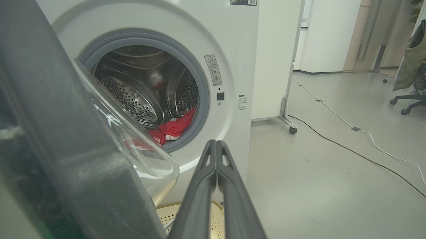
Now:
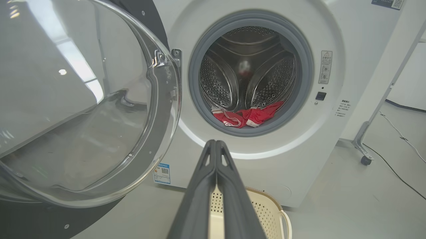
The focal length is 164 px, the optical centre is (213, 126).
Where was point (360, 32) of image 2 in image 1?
[230, 33]
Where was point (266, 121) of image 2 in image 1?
[185, 131]
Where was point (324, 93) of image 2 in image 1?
[222, 93]
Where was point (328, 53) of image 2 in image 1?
[211, 57]
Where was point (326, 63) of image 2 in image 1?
[213, 66]
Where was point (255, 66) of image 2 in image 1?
[166, 76]
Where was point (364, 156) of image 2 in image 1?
[290, 127]
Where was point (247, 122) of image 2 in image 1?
[166, 138]
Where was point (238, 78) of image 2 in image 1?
[153, 91]
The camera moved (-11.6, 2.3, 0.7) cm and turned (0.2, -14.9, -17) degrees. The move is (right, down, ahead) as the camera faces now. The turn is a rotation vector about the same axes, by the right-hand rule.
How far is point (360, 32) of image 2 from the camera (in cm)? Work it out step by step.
In image 1: (230, 33)
Lens distortion: too large to triangulate
Depth by eye ≈ 31.4 cm
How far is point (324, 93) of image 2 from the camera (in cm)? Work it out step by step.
In image 1: (222, 93)
Lens distortion: small
Without the rotation = (222, 93) rotated by (-0.2, 14.9, 17) degrees = (276, 103)
Disparity in x = 276 - 324 = -48 px
Pixels from centre = 276 - 213 = 63 px
Depth = (focal length · move right - pixels from centre · move ahead) / disparity = (164 · (-11.6) - 63 · 0.7) / (-48) = (-1902.4 - 44.1) / (-48) = -1946.5 / (-48) = 40.6 cm
